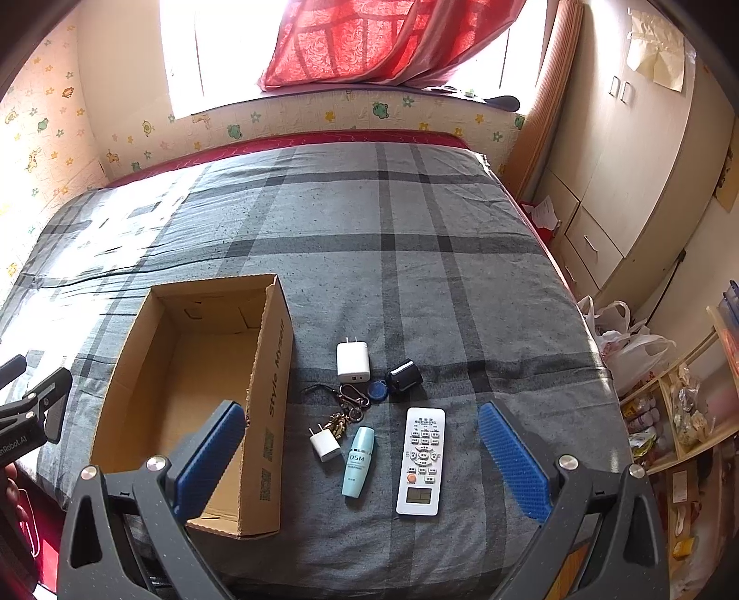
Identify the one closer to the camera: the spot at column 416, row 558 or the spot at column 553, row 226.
The spot at column 416, row 558 is in front.
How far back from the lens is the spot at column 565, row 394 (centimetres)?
I'd say 33.7 cm.
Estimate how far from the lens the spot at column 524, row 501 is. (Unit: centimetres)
6.6 cm from the camera.
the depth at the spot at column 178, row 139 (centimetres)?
Around 101.0 cm.
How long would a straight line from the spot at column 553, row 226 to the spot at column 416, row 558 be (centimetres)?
Estimated: 142.2 cm.
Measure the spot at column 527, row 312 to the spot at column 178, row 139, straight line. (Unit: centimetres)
Somewhere around 165.5 cm.
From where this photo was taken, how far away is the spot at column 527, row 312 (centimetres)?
The depth is 43.6 cm.
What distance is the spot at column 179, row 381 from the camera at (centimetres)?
The depth is 36.6 cm.
